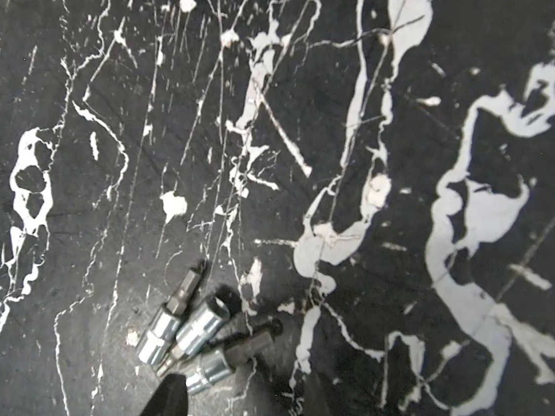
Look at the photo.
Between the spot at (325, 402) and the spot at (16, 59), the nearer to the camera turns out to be the spot at (325, 402).
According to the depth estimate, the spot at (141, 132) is thirteen centimetres from the camera.
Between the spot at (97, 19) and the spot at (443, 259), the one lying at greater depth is the spot at (97, 19).
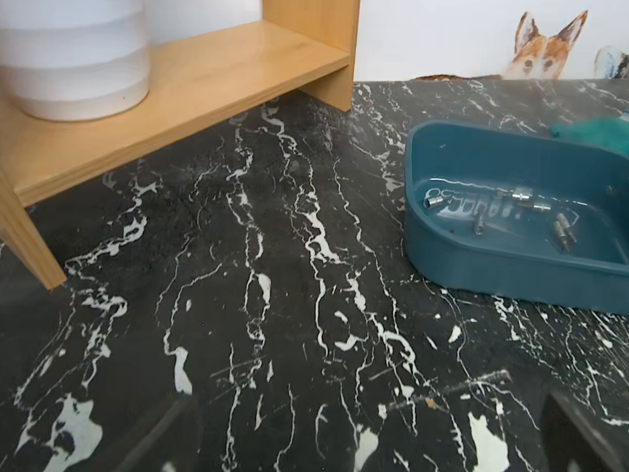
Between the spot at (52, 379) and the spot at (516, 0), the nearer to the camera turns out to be the spot at (52, 379).
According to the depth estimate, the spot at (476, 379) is twenty-four centimetres from the camera.
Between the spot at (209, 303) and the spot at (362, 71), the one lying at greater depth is the spot at (362, 71).
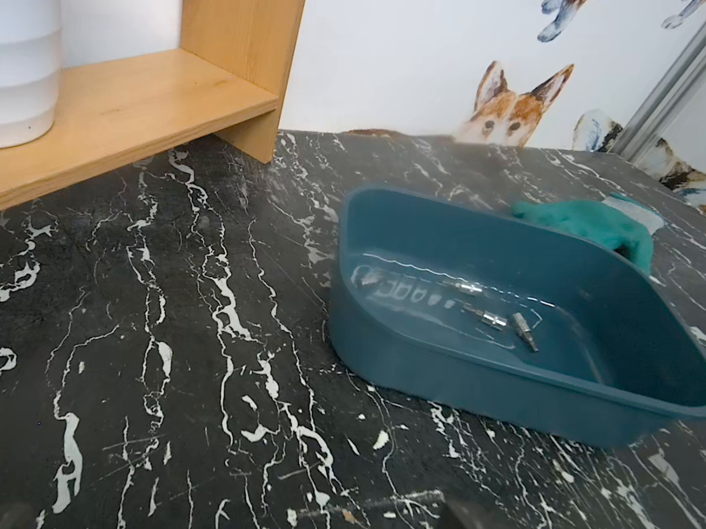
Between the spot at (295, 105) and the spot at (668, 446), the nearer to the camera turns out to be the spot at (668, 446).
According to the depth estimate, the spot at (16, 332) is twenty-three centimetres from the camera.
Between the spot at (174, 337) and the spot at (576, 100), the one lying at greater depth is the spot at (576, 100).
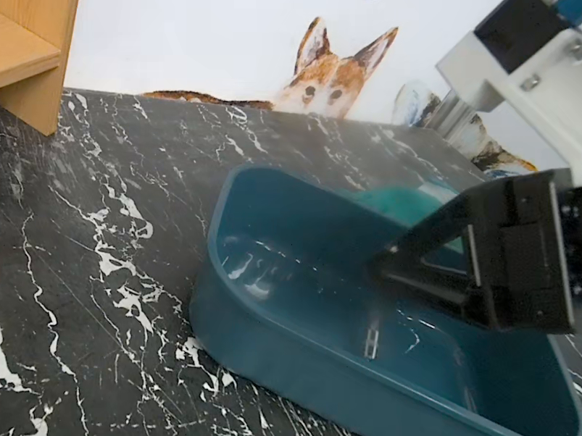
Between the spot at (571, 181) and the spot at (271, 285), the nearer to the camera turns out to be the spot at (571, 181).
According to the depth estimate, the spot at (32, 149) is thirty-eight centimetres from the camera.
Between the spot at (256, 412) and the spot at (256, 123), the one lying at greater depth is the spot at (256, 123).
